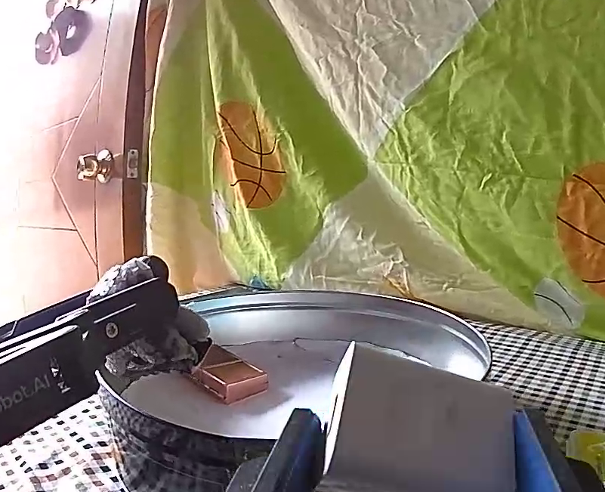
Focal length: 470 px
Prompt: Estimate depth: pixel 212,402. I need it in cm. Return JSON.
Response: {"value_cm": 33.0}

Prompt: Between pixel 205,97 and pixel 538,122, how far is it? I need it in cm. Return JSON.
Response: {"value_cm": 51.9}

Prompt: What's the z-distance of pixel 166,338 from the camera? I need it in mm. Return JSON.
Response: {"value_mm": 177}

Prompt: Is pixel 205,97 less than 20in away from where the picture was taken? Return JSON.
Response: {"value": false}

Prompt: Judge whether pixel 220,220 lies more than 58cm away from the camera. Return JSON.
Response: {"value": true}

